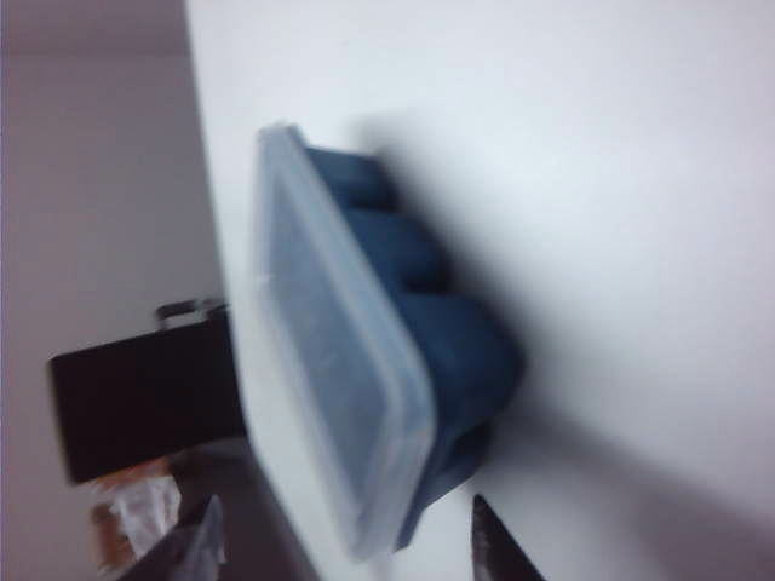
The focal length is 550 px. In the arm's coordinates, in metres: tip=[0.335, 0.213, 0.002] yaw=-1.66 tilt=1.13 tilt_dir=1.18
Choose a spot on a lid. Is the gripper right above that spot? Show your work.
Lid: pixel (328, 363)
Spot straight below the gripper: (592, 432)
Offset right in the image: about -0.060 m
Offset up in the image: about -0.001 m
Image right, in the arm's axes = (cos(yaw), sin(yaw)) = (cos(-1.66), sin(-1.66)) = (-0.089, -0.996)
Image up, in the arm's axes = (-sin(yaw), cos(yaw)) = (0.996, -0.089)
Move = offset right * image right + offset up * image up = -0.060 * (-0.089, -0.996) + (-0.001) * (0.996, -0.089) = (0.004, 0.060) m
New position = tip + move = (0.335, 0.213) + (0.004, 0.060) = (0.339, 0.273) m
Length of the move = sqrt(0.004^2 + 0.060^2) = 0.060 m
Lined up (within 0.02 m)? 0.060 >= 0.02, so no
